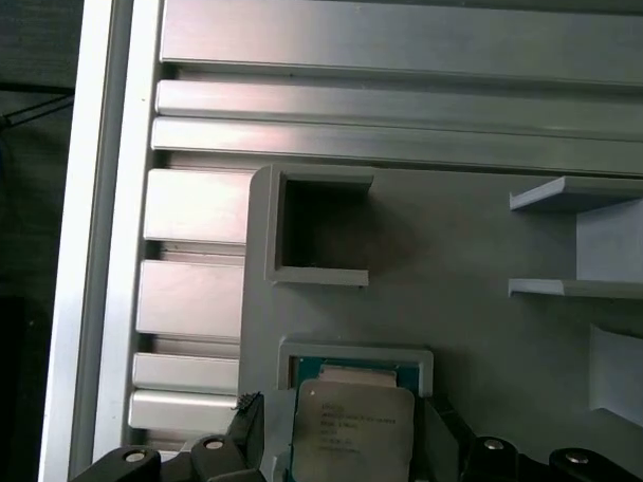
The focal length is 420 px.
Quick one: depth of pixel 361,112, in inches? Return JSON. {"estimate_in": 7.2}
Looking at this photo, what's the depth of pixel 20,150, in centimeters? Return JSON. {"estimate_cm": 105.8}
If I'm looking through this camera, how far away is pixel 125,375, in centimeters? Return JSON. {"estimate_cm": 17.7}
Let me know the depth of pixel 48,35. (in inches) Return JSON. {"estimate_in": 42.8}
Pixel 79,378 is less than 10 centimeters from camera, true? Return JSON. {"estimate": false}
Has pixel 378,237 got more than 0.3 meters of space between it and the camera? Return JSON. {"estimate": false}
